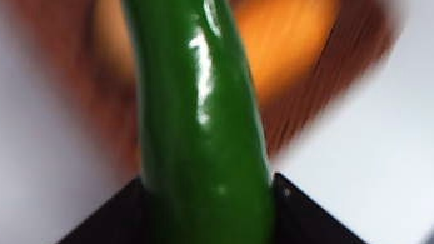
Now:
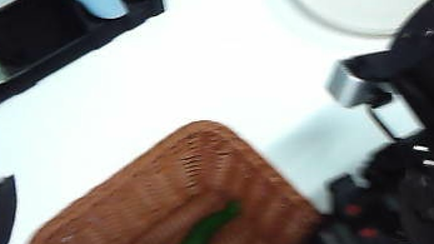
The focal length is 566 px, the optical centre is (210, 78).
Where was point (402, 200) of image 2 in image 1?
on the gripper
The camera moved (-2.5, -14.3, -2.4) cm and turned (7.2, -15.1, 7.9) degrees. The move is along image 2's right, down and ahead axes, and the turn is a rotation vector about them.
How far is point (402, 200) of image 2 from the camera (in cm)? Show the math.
Match in image 1: it moves with the camera, so can't triangulate
Depth by eye: about 13.5 cm
